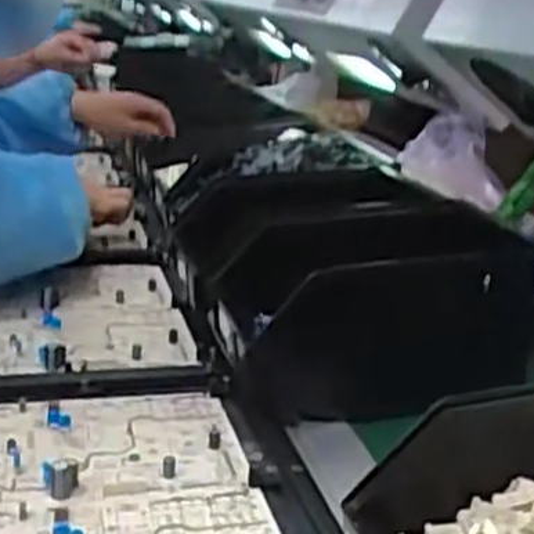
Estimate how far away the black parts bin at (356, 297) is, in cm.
82.1
